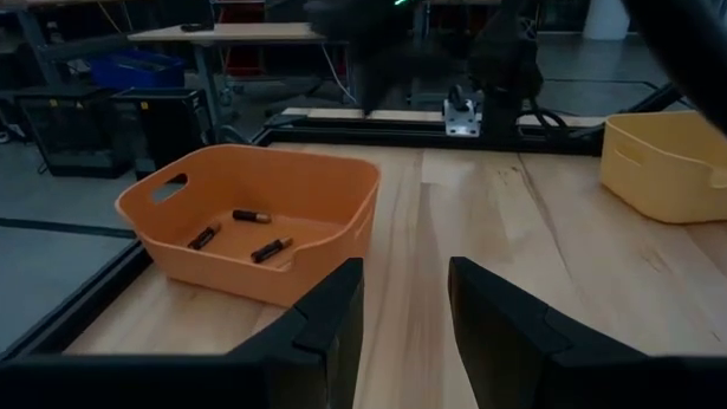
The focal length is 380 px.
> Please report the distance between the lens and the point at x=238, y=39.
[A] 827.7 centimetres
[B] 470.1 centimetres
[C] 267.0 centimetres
C
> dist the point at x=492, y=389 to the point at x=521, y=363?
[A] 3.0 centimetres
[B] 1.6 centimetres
B
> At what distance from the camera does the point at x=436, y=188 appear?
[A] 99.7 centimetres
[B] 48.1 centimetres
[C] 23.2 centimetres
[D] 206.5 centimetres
B
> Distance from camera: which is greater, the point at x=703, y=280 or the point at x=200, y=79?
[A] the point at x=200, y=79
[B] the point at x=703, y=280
A
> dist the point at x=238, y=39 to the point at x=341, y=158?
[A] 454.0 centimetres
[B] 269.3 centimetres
B
